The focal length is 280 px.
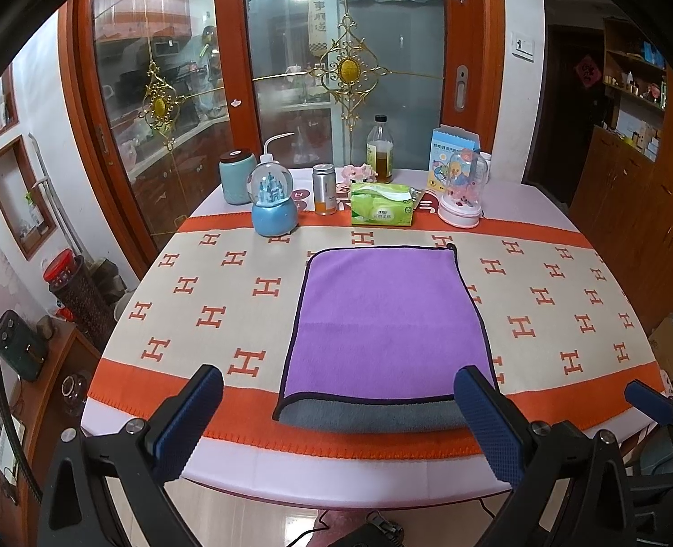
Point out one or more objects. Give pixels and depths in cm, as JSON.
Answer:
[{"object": "purple towel", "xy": [382, 318], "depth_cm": 41.3}, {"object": "snow globe", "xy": [274, 205], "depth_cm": 54.7}]

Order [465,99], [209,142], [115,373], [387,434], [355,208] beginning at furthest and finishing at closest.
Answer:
1. [209,142]
2. [465,99]
3. [355,208]
4. [115,373]
5. [387,434]

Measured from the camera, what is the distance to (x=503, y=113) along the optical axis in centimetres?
68.6

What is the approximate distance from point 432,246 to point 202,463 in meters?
0.551

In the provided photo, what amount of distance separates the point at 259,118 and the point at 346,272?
67.6cm

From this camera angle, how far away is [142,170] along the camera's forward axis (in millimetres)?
966

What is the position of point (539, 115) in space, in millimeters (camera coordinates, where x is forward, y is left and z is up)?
(659, -715, 573)

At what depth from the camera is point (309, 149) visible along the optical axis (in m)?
0.898

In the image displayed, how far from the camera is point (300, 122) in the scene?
0.829m

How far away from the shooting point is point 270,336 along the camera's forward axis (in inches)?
15.77

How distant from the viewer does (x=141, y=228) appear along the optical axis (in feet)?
3.697

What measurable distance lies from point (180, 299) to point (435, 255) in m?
0.497

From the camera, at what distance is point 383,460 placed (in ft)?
0.864

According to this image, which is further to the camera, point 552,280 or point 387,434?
point 552,280

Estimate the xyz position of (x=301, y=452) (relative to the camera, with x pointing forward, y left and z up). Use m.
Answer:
(0.273, 0.041, -0.208)

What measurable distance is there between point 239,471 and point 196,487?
86.4 cm

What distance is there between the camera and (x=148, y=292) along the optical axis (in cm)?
48.0

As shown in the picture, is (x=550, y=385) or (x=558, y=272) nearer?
(x=550, y=385)
